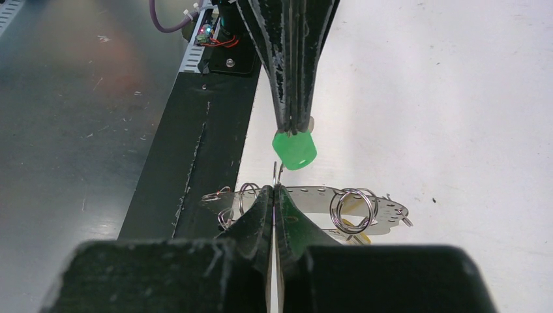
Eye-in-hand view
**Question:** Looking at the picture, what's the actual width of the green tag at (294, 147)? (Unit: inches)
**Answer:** The green tag at (294, 147): about 0.7 in.

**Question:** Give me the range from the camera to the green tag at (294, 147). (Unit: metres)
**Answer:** Roughly 0.139 m from the viewpoint.

